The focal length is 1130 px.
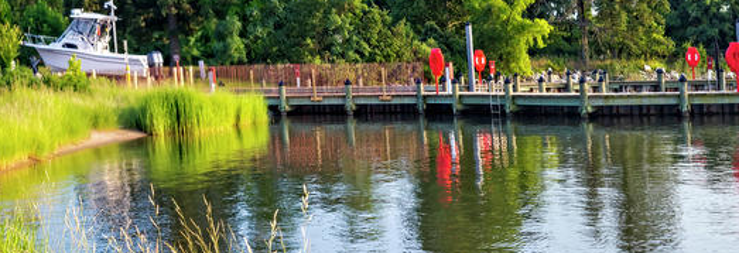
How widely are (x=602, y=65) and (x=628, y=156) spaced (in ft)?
138

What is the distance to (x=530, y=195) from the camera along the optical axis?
770 inches

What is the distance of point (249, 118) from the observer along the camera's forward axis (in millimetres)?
42802

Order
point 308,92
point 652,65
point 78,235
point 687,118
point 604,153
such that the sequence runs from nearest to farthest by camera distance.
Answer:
point 78,235 < point 604,153 < point 687,118 < point 308,92 < point 652,65

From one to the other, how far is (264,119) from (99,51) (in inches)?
683

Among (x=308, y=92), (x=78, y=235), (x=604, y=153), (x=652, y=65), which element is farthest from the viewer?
(x=652, y=65)

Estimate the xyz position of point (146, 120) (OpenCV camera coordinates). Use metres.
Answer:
(-7.15, -0.18, 36.24)

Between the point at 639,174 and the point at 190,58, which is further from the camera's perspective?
the point at 190,58

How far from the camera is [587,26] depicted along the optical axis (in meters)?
67.0

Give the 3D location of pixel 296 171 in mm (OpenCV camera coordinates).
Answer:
(-1640, 1010, 25220)

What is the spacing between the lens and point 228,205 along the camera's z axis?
19.4m

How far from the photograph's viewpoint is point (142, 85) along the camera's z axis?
47953mm

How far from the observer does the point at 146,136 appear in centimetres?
3589

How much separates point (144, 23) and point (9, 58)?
17164mm

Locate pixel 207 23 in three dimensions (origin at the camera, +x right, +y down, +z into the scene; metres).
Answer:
(-9.30, -5.91, 64.74)

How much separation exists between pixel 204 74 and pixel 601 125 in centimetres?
2657

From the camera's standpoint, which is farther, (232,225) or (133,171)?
(133,171)

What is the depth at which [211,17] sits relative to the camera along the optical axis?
65.1 m

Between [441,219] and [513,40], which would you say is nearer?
[441,219]

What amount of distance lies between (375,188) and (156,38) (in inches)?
1957

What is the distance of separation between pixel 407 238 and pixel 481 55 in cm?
3759

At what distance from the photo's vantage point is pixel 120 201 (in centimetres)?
2006

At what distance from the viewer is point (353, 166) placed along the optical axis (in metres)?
26.3
